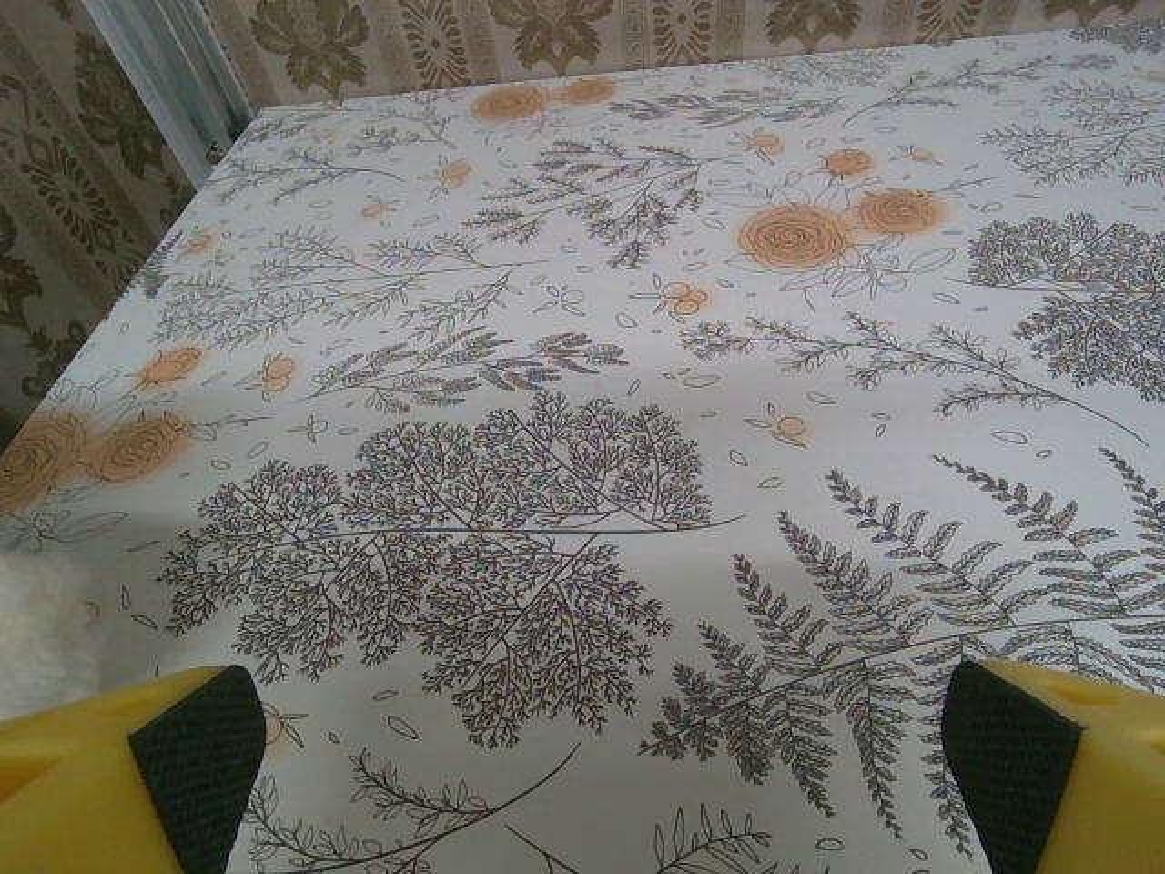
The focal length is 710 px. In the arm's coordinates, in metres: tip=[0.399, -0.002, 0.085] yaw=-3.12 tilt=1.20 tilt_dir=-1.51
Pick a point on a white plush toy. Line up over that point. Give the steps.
White plush toy: at (46, 641)
Where the gripper would land: (639, 833)
Offset right in the image ≈ -0.109 m
Offset up in the image ≈ 0.025 m
Image right, in the arm's axes = (cos(yaw), sin(yaw)) = (cos(-3.12), sin(-3.12)) = (-1.000, -0.022)
Image up, in the arm's axes = (-sin(yaw), cos(yaw)) = (0.022, -1.000)
Move = offset right * image right + offset up * image up = -0.109 * (-1.000, -0.022) + 0.025 * (0.022, -1.000) = (0.110, -0.023) m
Target = tip + move = (0.399, -0.002) + (0.110, -0.023) = (0.509, -0.025) m
Distance to move = sqrt(0.110^2 + (-0.023)^2) = 0.112 m
Already lined up (within 0.02 m)? 0.112 >= 0.02, so no
